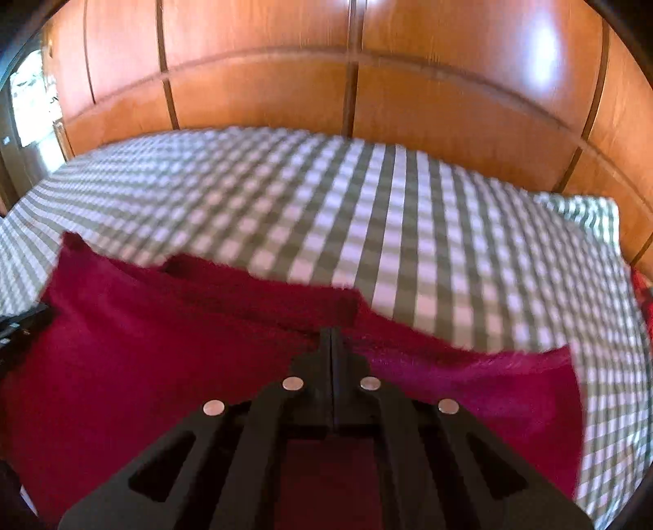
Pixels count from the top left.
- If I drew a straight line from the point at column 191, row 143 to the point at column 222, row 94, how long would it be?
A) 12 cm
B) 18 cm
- A
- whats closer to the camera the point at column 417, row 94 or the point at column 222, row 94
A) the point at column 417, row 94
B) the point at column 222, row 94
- A
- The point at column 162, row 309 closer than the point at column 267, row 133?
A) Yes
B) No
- A
